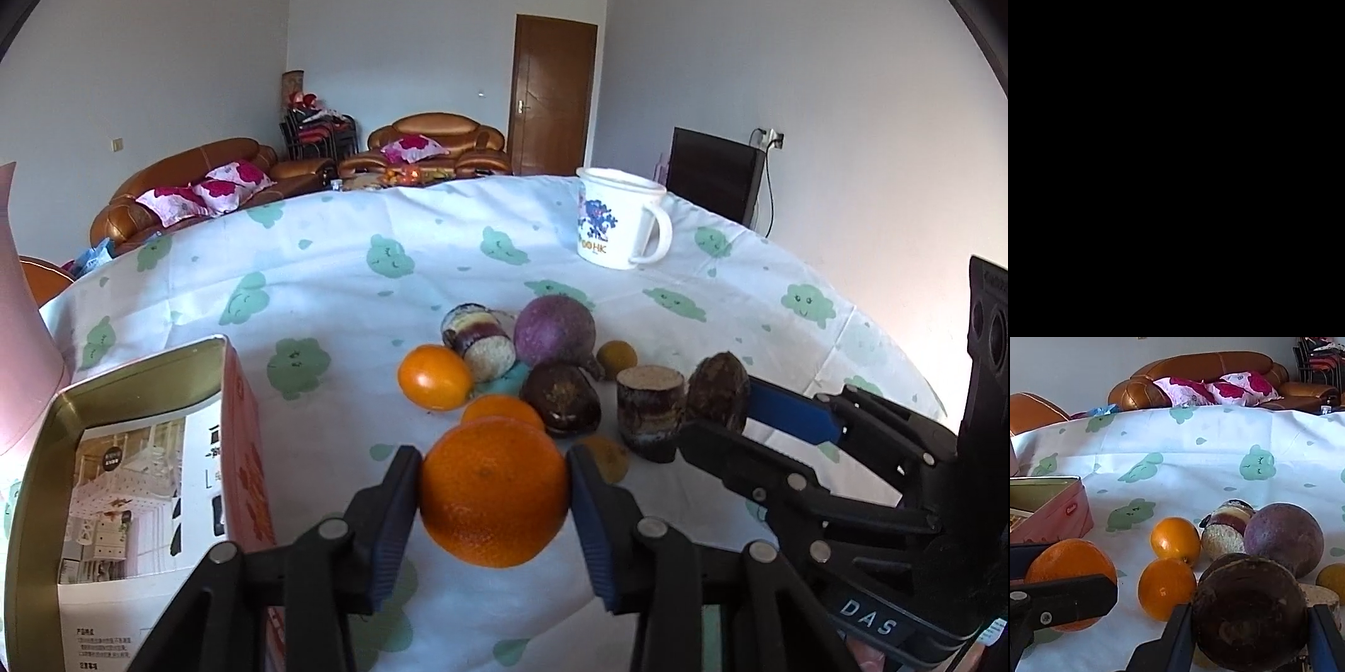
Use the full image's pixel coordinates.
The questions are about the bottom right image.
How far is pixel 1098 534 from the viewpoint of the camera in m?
0.316

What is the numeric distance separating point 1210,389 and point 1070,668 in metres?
2.699

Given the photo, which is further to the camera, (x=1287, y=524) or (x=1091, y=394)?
(x=1091, y=394)

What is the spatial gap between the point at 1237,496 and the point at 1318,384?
12.777 ft

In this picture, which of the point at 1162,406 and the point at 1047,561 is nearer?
the point at 1047,561

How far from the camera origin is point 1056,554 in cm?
15.7

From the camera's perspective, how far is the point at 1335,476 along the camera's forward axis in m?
0.373

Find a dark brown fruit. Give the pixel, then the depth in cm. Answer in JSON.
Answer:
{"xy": [1249, 616], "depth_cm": 10.5}

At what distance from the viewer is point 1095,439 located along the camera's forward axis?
51.2 centimetres

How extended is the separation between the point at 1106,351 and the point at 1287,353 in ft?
8.012

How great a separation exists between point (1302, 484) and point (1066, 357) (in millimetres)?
2609

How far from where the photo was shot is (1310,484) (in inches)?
14.20

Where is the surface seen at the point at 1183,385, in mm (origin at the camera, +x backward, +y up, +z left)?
(-2542, 888, -21)

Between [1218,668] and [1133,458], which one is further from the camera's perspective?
[1133,458]

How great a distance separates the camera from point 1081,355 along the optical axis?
256.8 cm

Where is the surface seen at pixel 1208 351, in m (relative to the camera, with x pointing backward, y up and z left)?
(-3.313, 1.546, -0.261)

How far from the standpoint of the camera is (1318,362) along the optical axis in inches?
139.67

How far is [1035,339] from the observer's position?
2.293 metres
